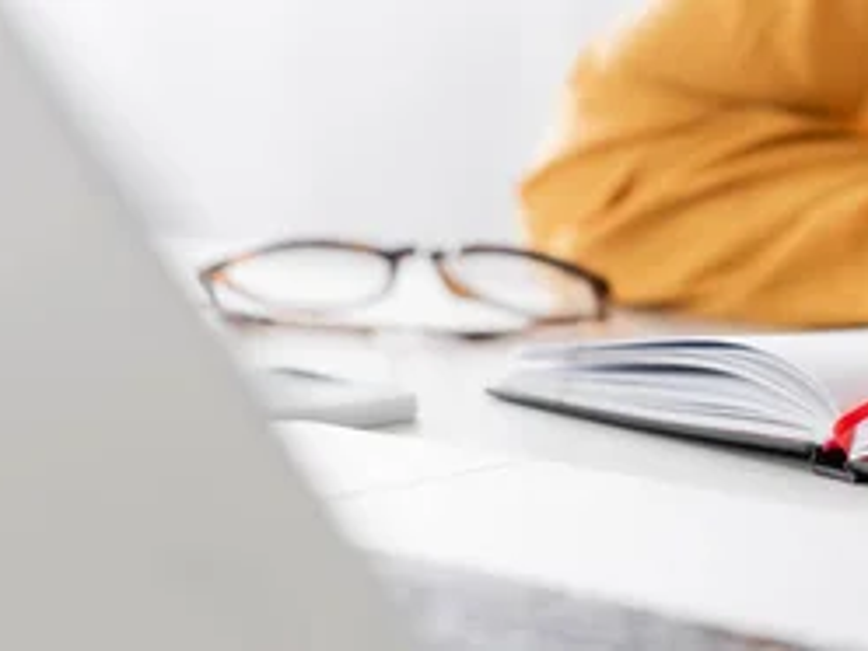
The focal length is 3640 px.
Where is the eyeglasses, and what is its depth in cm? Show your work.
Pixel: (376, 274)
Opposite edges: (197, 278), (607, 288)
Size in the image = √((607 − 197)² + (288 − 278)²) = 410 px
Actual size ≈ 14.0 cm
Depth = focal length × actual size / size in the image = 3640 × 14.0 / 410 = 124.3 cm
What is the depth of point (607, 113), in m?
1.26
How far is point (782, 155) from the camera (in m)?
1.22
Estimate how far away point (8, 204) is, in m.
0.57
